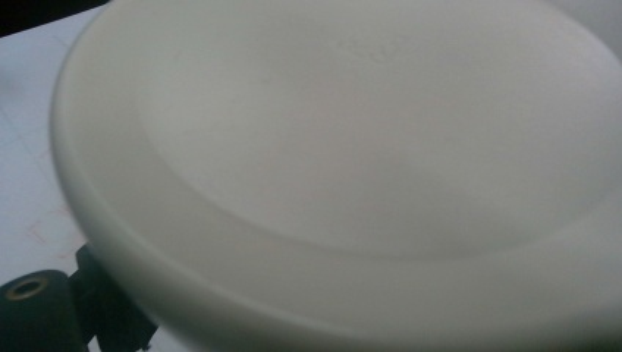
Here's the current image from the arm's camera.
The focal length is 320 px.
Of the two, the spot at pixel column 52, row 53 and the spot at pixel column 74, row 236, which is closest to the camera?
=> It looks like the spot at pixel column 74, row 236 is nearer.
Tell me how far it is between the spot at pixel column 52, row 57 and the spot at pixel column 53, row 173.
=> Roughly 216 mm.
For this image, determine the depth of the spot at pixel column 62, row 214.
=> Estimated at 225 mm.
